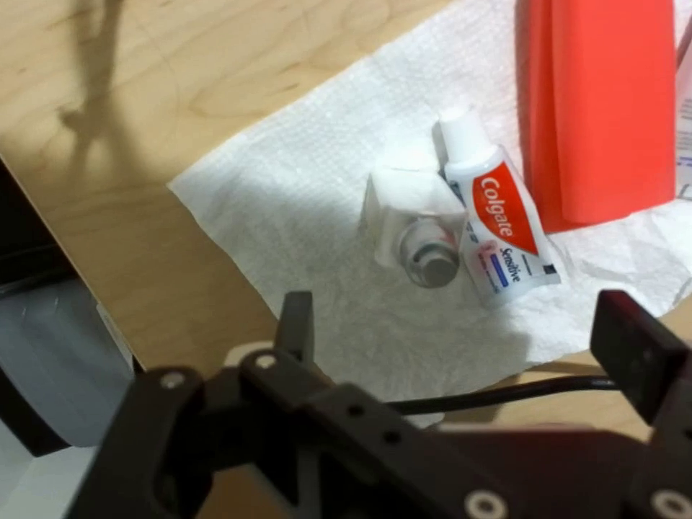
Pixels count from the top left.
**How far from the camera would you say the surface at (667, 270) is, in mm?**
242 mm

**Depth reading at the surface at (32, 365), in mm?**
922 mm

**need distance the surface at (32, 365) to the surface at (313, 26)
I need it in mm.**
930 mm

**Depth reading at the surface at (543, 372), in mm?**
280 mm

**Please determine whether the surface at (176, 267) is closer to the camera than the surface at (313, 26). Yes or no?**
no

